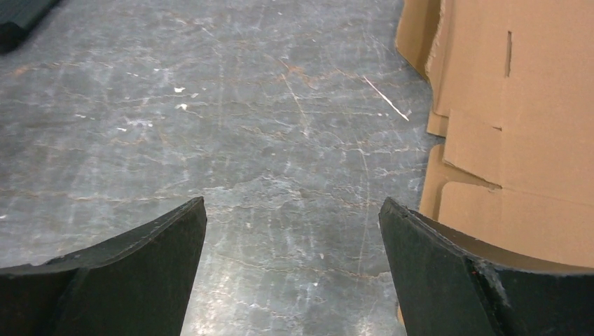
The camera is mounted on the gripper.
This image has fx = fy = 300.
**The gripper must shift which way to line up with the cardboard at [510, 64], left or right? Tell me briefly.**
From what I can see, right.

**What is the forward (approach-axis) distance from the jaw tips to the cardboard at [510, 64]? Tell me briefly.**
Around 7.6 inches to go.

